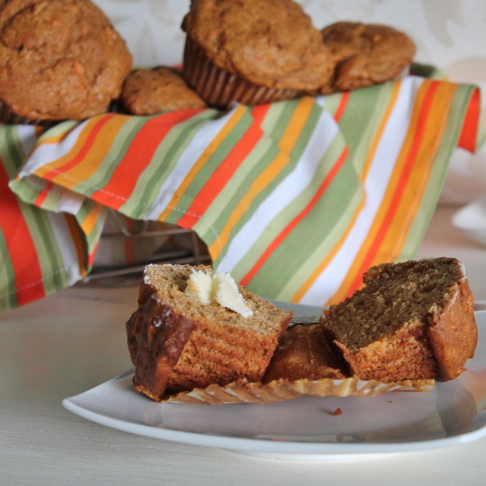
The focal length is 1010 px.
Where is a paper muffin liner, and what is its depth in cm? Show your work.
Location: (293, 390)
Opposite edges: (164, 400), (434, 383)
Size in the image = sqrt((434 - 164)^2 + (400 - 383)^2) = 271 px
Actual size: about 10.9 cm
Depth = focal length * actual size / size in the image = 1010 * 10.9 / 271 = 40.6 cm
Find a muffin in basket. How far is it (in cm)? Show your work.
Location: (366, 54)
Opposite edges: (335, 58), (414, 48)
Size in the image = sqrt((414 - 335)^2 + (58 - 48)^2) = 80 px
Actual size: about 5.2 cm
Depth = focal length * actual size / size in the image = 1010 * 5.2 / 80 = 65.7 cm
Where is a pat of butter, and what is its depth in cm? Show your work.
Location: (217, 291)
Opposite edges: (189, 277), (253, 311)
Size in the image = sqrt((253 - 189)^2 + (311 - 277)^2) = 72 px
Actual size: about 3.1 cm
Depth = focal length * actual size / size in the image = 1010 * 3.1 / 72 = 43.5 cm
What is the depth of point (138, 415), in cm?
40.3
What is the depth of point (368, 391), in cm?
41.8
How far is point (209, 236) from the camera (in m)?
0.558
